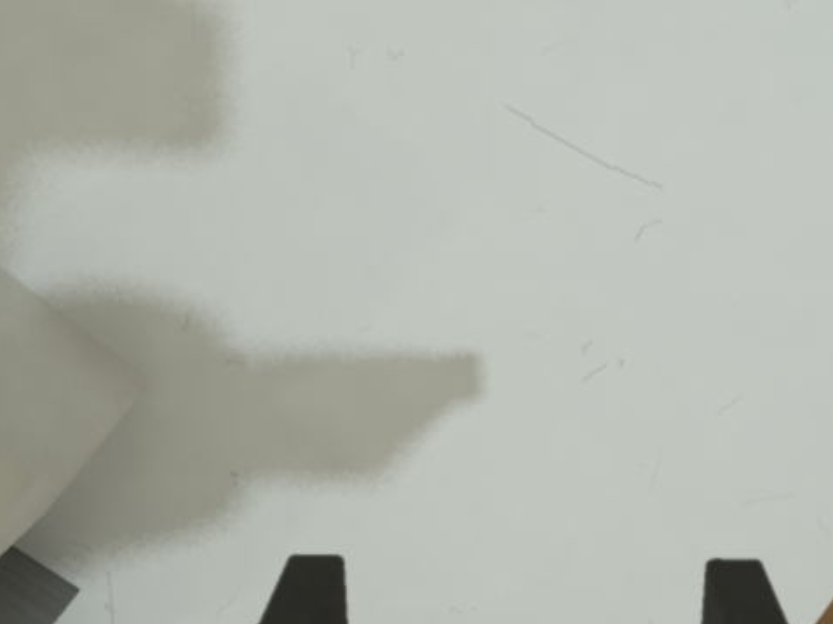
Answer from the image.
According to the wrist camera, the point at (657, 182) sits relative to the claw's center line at 36 mm up.
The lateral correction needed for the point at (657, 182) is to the right.
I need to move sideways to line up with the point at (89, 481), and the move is 104 mm left.
